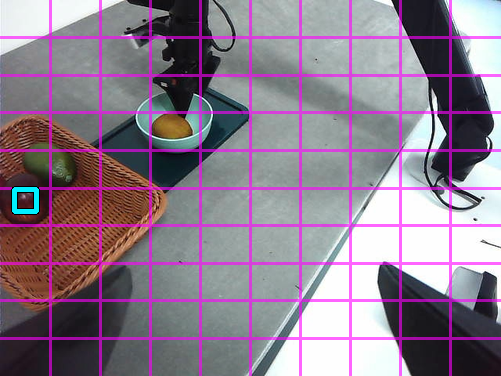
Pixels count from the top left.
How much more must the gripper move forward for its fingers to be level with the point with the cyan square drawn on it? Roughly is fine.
approx. 12 inches
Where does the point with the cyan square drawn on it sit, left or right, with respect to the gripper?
left
